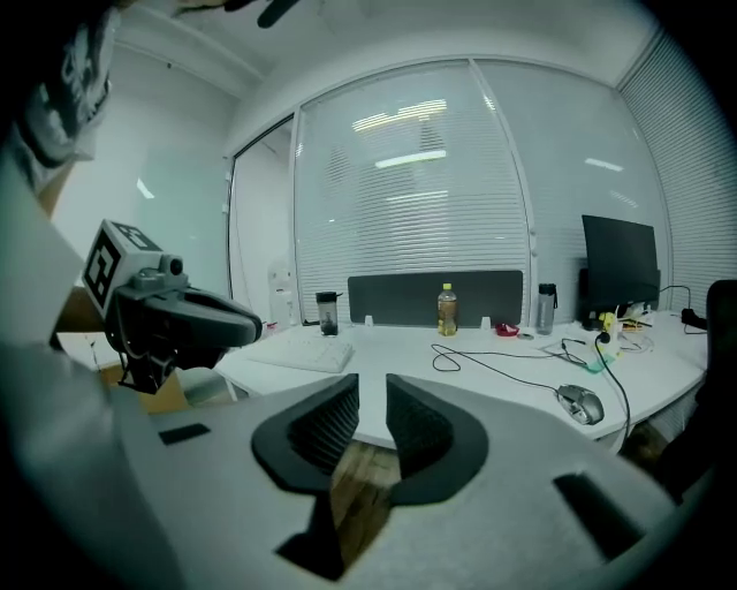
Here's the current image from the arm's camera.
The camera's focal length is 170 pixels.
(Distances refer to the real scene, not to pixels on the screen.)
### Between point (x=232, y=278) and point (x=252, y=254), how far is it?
53.8 cm.

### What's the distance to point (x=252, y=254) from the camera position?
186.6 cm.

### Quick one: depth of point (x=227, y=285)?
138.4 cm.

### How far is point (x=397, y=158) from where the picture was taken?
76.5 cm.

